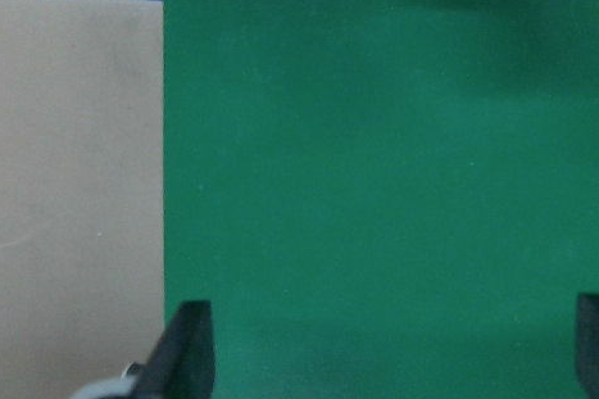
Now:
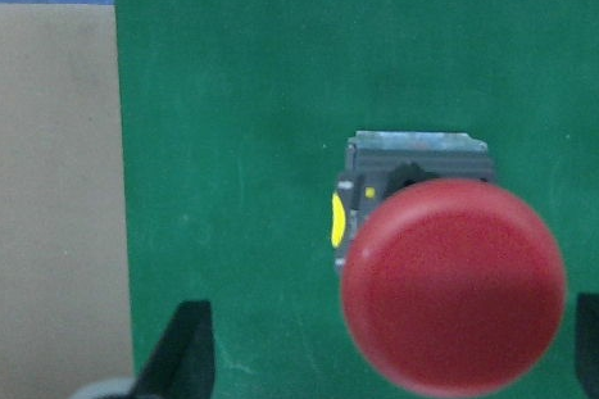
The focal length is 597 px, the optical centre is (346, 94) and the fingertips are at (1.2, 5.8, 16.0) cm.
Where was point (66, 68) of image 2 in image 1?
[108, 59]
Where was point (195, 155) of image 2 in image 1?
[231, 143]
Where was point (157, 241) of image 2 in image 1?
[191, 224]
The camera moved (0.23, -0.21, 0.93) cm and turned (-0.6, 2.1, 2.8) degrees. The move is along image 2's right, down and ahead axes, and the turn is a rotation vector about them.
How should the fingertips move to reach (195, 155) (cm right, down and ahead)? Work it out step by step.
Match in image 1: (231, 143)
Lens distortion: small
Corrected for the turn = (231, 143) rotated by (0.6, -2.1, -2.8) degrees = (211, 143)
Disparity in x = 211 - 195 = 16 px
Pixels from centre = 211 - 346 = -135 px
Depth = (focal length × move right - pixels from centre × move ahead) / disparity = (597 × 0.23 - (-135) × 0.93) / 16 = (137.31 - (-125.55)) / 16 = 262.86 / 16 = 16.4 cm
Right of the camera = (x - centre x) × depth / focal length = (195 - 346) × 16.4 / 597 = -4.1 cm
Down from the camera = (y - centre y) × depth / focal length = (155 - 94) × 16.4 / 597 = 1.7 cm
Offset = (right, down, depth) - fingertips = (-4.1, 1.7, 16.4) - (1.2, 5.8, 16.0) = (-5.3, -4.1, 0.4) cm
Between the fingers? no
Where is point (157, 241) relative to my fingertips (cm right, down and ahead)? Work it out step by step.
Match in image 1: (191, 224)
Lens distortion: small
Corrected for the turn = (191, 224) rotated by (0.6, -2.1, -2.8) degrees = (174, 227)
Disparity in x = 174 - 157 = 17 px
Pixels from centre = 174 - 346 = -172 px
Depth = (focal length × move right - pixels from centre × move ahead) / disparity = (597 × 0.23 - (-172) × 0.93) / 17 = (137.31 - (-159.96)) / 17 = 297.27 / 17 = 17.5 cm
Right of the camera = (x - centre x) × depth / focal length = (157 - 346) × 17.5 / 597 = -5.5 cm
Down from the camera = (y - centre y) × depth / focal length = (241 - 94) × 17.5 / 597 = 4.3 cm
Offset = (right, down, depth) - fingertips = (-5.5, 4.3, 17.5) - (1.2, 5.8, 16.0) = (-6.7, -1.5, 1.5) cm
Between the fingers? no
